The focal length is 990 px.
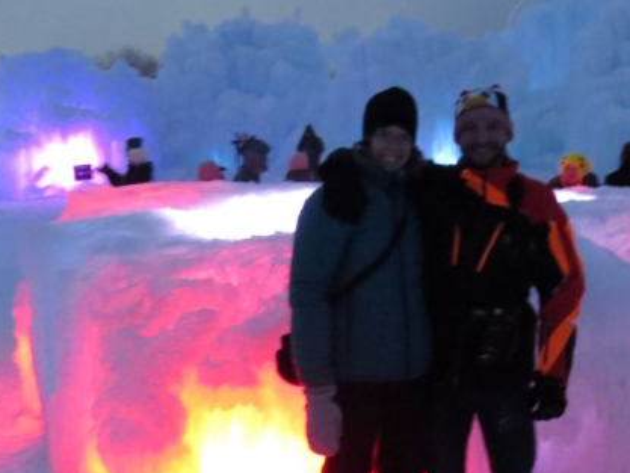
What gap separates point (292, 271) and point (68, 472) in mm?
2115

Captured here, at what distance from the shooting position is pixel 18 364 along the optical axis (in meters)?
7.58

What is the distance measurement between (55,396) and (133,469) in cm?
115

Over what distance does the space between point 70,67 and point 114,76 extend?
1686mm

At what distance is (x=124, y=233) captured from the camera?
17.1ft

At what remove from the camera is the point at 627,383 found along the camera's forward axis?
4.15 m

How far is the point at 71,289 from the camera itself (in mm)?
4660

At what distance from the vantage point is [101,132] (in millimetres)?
34776

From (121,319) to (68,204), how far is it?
136 inches

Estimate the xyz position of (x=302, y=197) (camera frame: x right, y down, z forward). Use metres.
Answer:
(-0.07, -0.26, 6.38)

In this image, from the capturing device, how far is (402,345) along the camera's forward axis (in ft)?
10.5

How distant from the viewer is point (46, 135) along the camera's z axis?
111 ft

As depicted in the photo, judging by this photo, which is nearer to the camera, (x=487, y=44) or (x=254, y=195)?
(x=254, y=195)

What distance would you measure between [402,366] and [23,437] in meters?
3.82

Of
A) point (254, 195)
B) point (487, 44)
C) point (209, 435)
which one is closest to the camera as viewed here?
point (209, 435)

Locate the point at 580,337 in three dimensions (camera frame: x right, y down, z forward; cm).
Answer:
(115, 44, 420)

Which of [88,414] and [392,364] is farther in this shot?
[88,414]

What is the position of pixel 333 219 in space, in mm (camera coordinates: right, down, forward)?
(60, -54, 3152)

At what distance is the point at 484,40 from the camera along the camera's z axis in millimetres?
36218

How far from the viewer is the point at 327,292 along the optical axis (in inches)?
125

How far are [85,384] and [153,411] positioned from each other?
0.48 meters

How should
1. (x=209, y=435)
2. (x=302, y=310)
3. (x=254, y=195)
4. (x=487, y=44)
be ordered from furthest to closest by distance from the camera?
(x=487, y=44) > (x=254, y=195) > (x=209, y=435) > (x=302, y=310)
